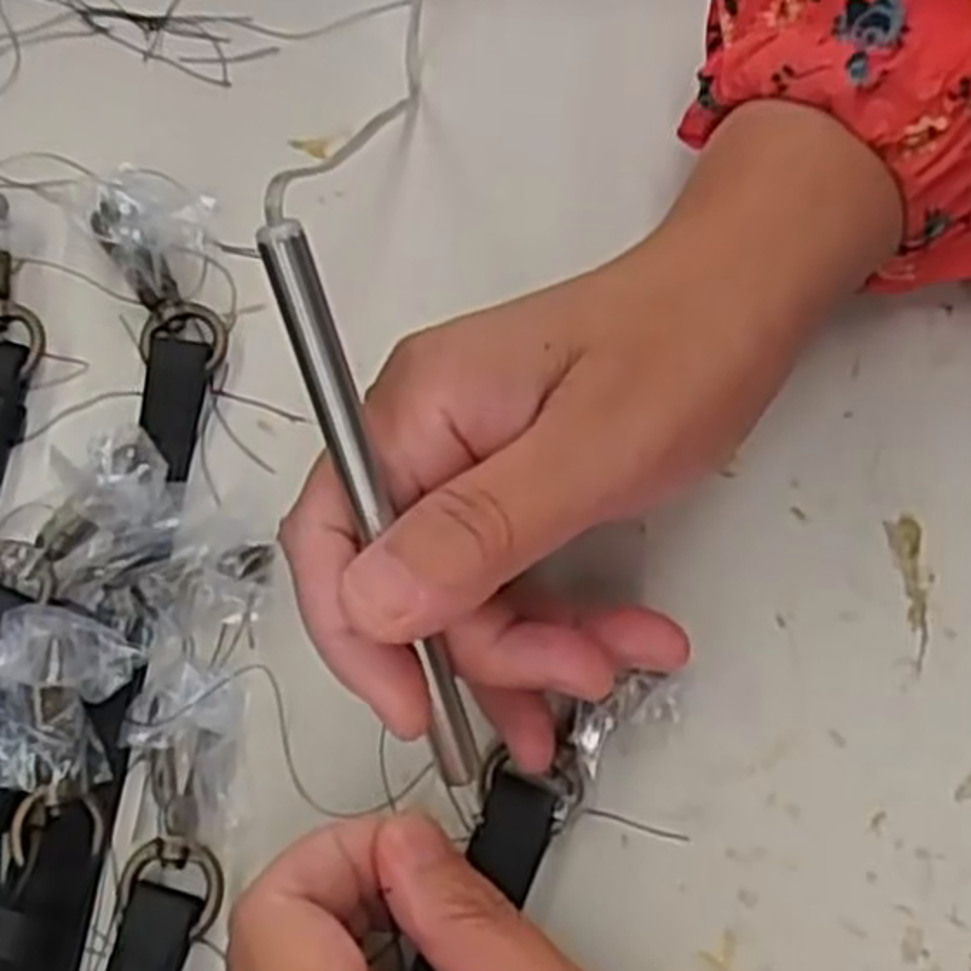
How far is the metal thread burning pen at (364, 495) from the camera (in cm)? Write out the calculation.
Edge pixels: (275, 222), (463, 785)
True span across the view ≈ 11.7 cm
Span in pixels = √((463 - 275)² + (785 - 222)²) = 594 px
Focal length ≈ 1210 px
Depth = focal length · true span / span in pixels = 1210 · 11.7 / 594 = 23.8 cm
